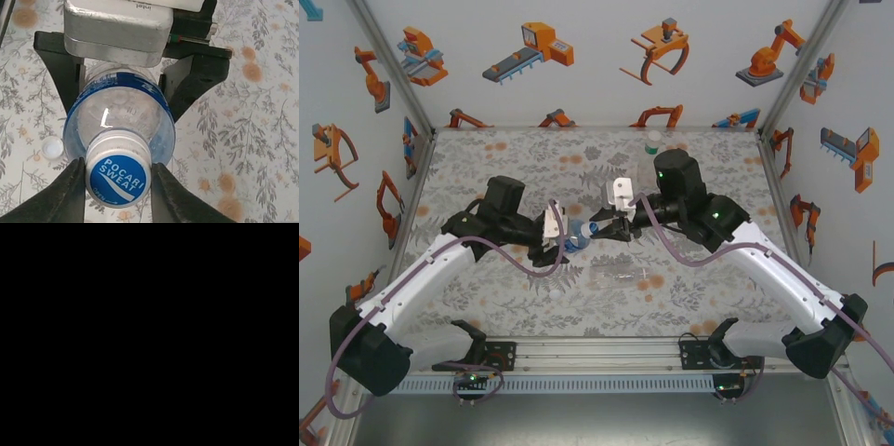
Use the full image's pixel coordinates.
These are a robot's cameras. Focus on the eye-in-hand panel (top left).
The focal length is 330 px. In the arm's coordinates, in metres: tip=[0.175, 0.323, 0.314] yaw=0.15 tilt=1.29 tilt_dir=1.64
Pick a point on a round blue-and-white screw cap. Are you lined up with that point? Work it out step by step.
Round blue-and-white screw cap: at (117, 179)
Going straight down, the gripper lands at: (119, 169)
Error right in the image ~ -0.003 m
Error up in the image ~ -0.006 m
Image right, in the arm's axes = (cos(yaw), sin(yaw)) = (cos(0.15), sin(0.15)) = (0.989, 0.149)
Image up, in the arm's axes = (-sin(yaw), cos(yaw)) = (-0.149, 0.989)
Move = error right * image right + error up * image up = -0.003 * (0.989, 0.149) + (-0.006) * (-0.149, 0.989) = (-0.002, -0.006) m
Goal = tip + move = (0.175, 0.323) + (-0.002, -0.006) = (0.173, 0.317) m
Distance to move = sqrt((-0.002)**2 + (-0.006)**2) = 0.006 m
Lined up (within 0.02 m)? 0.006 < 0.02, so yes
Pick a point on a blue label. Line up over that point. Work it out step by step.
Blue label: at (126, 79)
Going straight down, the gripper lands at: (119, 169)
Error right in the image ~ 0.006 m
Error up in the image ~ 0.055 m
Image right, in the arm's axes = (cos(yaw), sin(yaw)) = (cos(0.15), sin(0.15)) = (0.989, 0.149)
Image up, in the arm's axes = (-sin(yaw), cos(yaw)) = (-0.149, 0.989)
Move = error right * image right + error up * image up = 0.006 * (0.989, 0.149) + 0.055 * (-0.149, 0.989) = (-0.002, 0.055) m
Goal = tip + move = (0.175, 0.323) + (-0.002, 0.055) = (0.173, 0.378) m
Distance to move = sqrt((-0.002)**2 + 0.055**2) = 0.055 m
Already lined up (within 0.02 m)? 0.055 >= 0.02, so no
